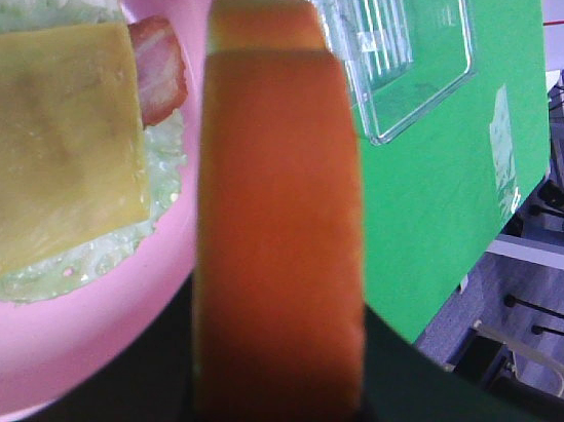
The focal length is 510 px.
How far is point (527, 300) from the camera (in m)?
2.162
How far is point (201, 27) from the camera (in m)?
0.242
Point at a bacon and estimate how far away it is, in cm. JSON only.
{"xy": [160, 65], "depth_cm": 21.4}
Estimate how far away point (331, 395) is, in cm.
6.1
